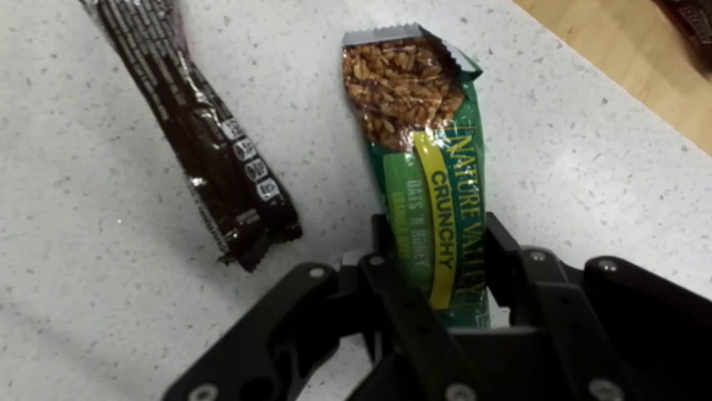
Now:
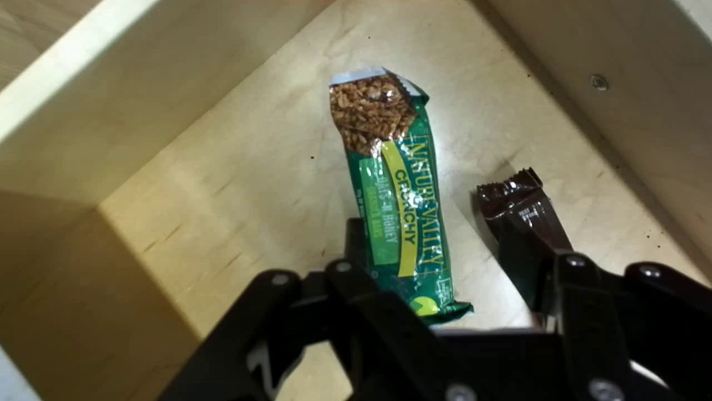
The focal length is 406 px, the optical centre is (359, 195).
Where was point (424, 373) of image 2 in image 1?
on the gripper
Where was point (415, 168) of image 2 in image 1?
moved
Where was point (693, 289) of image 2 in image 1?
on the gripper
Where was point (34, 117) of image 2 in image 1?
out of view
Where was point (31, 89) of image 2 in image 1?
out of view
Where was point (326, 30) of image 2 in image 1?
out of view
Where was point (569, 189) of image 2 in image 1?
out of view
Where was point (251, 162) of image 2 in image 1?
out of view
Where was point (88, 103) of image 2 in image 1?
out of view
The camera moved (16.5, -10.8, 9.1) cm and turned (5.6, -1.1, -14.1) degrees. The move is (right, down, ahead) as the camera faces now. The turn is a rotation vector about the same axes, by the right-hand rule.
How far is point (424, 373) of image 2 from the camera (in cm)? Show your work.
In image 1: it moves with the camera, so can't triangulate
Depth by eye ≈ 7.4 cm
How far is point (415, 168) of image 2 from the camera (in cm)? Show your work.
In image 1: it moved, so can't triangulate
Depth by eye ≈ 19.7 cm
